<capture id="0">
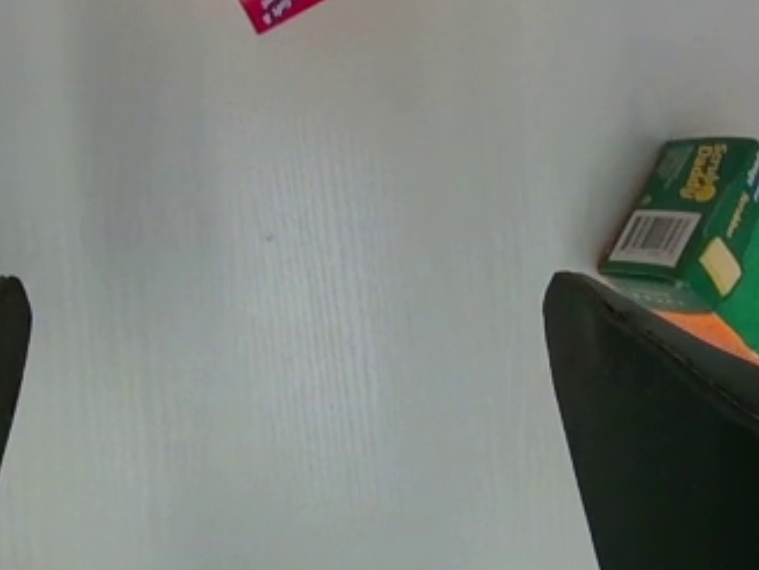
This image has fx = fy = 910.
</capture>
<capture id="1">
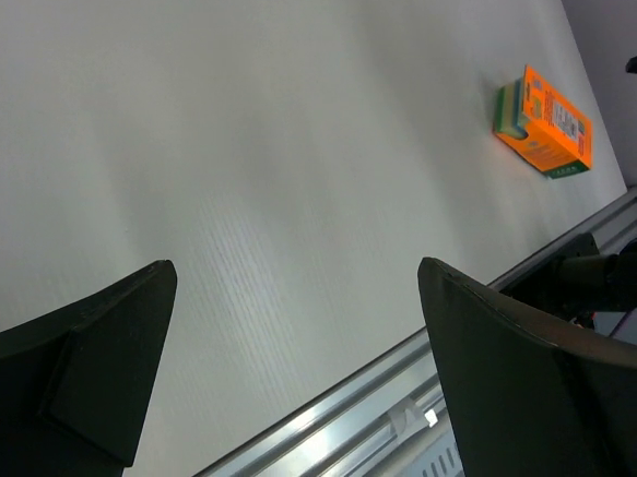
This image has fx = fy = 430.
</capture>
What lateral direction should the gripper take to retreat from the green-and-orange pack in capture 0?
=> left
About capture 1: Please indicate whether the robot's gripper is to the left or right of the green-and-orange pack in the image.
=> left
